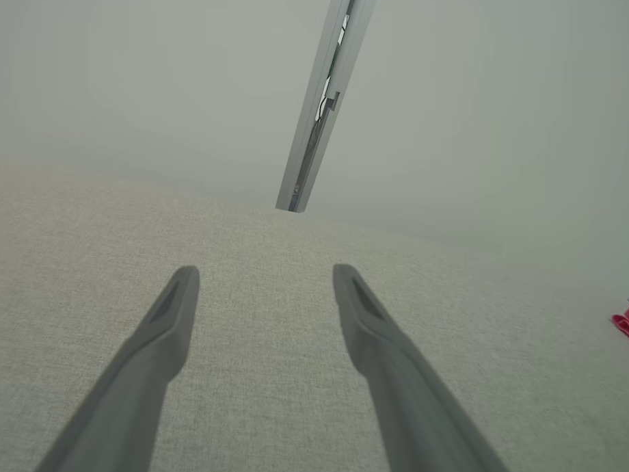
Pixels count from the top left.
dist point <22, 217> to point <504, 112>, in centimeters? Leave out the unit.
83.7
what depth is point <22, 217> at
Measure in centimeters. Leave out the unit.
26.9
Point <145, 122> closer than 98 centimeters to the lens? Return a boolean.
true
